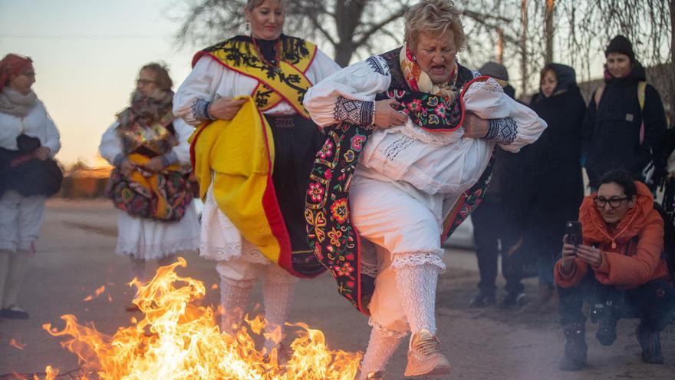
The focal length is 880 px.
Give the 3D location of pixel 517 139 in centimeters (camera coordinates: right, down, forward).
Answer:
(87, -25, 427)

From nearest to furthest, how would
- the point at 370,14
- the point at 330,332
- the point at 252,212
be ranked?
the point at 252,212 → the point at 330,332 → the point at 370,14

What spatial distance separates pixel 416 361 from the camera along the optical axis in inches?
146

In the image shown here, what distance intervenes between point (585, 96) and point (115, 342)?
17.0 feet

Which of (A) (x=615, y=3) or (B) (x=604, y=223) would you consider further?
(A) (x=615, y=3)

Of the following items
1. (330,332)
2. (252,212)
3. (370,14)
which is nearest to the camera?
(252,212)

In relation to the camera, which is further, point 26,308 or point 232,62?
point 26,308

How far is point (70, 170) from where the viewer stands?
32.9ft

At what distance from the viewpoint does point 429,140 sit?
405 centimetres

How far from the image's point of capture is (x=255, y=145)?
4.77m

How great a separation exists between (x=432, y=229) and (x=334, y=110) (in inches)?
27.9

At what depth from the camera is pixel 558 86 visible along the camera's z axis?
711 centimetres

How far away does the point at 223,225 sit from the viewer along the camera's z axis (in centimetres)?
489

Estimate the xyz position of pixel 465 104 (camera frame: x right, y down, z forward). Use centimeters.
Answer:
(60, -40, 413)

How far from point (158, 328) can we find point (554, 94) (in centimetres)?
410

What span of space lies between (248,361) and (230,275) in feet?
2.34

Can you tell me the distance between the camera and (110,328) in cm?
616

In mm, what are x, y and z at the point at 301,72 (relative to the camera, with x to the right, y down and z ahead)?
(-205, -676, 5074)

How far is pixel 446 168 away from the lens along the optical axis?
13.5 feet

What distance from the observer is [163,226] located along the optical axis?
271 inches

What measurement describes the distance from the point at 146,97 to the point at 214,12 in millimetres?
7667

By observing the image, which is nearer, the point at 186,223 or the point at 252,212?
the point at 252,212

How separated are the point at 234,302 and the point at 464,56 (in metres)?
6.37
